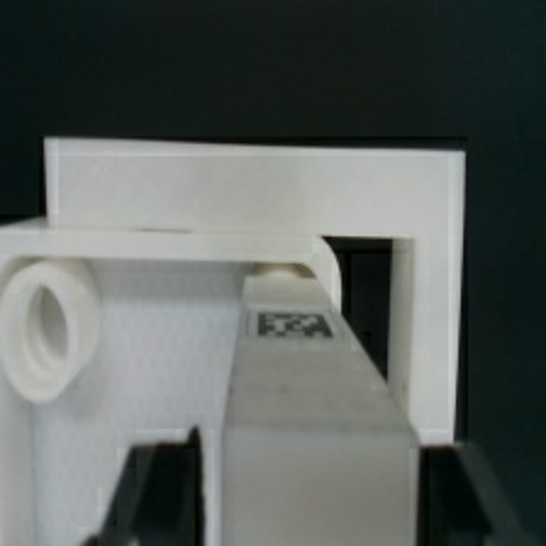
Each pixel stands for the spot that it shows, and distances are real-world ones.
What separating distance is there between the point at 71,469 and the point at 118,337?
0.04 meters

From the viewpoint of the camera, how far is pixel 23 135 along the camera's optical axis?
17.9cm

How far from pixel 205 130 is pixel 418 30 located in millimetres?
103

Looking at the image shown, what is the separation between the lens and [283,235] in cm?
16.0

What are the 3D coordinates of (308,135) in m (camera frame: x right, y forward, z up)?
(0.015, 0.183, 0.036)

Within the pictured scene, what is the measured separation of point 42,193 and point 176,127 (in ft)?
0.21

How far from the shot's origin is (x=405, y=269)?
0.17 m

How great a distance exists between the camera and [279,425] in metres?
0.06

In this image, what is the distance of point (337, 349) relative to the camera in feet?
0.30

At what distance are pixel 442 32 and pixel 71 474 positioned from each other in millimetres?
216

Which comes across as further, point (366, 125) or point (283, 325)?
point (366, 125)

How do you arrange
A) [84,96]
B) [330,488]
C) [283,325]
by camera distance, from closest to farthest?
[330,488] → [283,325] → [84,96]

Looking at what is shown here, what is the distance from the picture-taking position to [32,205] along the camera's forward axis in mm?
182

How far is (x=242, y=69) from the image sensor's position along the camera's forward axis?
18.0cm

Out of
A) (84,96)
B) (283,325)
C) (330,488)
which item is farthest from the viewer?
(84,96)

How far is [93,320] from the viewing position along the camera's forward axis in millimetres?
177

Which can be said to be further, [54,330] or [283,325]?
[54,330]

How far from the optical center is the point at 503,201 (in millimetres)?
187

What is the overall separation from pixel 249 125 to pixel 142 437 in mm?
102

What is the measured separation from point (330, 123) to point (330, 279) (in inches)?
1.85

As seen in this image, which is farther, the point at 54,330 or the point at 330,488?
the point at 54,330

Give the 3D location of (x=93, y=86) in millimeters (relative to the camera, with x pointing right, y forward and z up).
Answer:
(-84, 179, 47)

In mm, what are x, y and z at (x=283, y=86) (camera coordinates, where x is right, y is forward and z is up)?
(3, 181, 48)
